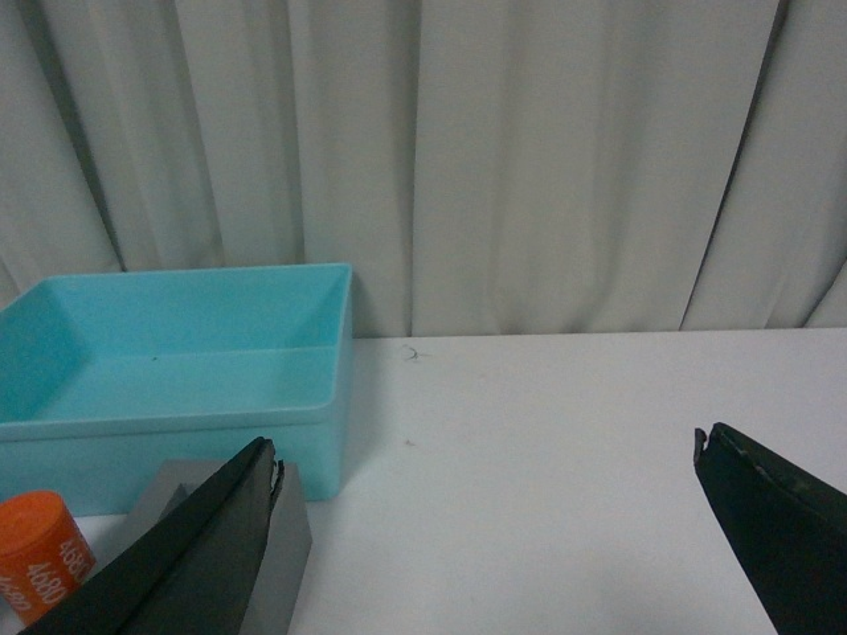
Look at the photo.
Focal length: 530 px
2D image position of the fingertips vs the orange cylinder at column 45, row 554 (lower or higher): higher
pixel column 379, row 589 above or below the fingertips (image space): below
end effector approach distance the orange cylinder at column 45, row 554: 12 cm
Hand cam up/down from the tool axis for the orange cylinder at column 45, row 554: down
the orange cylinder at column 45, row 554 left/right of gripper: left
